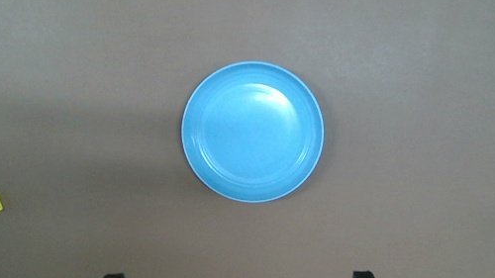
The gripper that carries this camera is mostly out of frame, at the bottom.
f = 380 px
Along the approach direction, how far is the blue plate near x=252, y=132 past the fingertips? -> Close to 39.1 cm.
